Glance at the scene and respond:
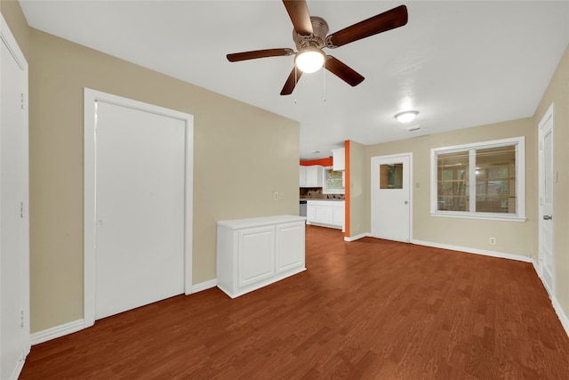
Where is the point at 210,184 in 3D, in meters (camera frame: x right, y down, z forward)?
(-0.90, -0.06, 2.62)

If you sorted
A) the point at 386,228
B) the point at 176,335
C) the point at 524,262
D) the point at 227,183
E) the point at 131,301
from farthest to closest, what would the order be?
the point at 386,228, the point at 524,262, the point at 227,183, the point at 131,301, the point at 176,335

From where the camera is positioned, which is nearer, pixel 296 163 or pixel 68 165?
pixel 68 165

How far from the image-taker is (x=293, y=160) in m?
3.65

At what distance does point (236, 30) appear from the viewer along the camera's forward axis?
1672 millimetres

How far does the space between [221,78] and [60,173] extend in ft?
5.51

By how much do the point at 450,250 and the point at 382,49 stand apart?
4.17m

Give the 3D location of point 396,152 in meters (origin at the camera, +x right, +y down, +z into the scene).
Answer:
(2.63, -0.87, 5.05)

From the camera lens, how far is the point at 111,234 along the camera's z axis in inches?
79.0

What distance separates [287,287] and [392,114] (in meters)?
2.99

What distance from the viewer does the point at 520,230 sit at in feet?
11.9

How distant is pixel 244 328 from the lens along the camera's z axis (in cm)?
186

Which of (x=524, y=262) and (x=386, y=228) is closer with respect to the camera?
(x=524, y=262)

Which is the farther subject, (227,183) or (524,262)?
(524,262)

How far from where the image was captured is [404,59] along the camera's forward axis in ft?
6.56

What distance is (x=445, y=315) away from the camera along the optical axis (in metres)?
2.06

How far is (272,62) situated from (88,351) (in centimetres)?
278

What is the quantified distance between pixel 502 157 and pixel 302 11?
4685mm

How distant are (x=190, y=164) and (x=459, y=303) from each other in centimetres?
328

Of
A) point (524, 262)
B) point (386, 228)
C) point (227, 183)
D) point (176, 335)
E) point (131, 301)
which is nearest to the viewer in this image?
point (176, 335)

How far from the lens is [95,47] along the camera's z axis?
189cm

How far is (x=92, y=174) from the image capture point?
1.89 metres

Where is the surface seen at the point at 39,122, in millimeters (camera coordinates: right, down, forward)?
(-1901, -524, 1675)
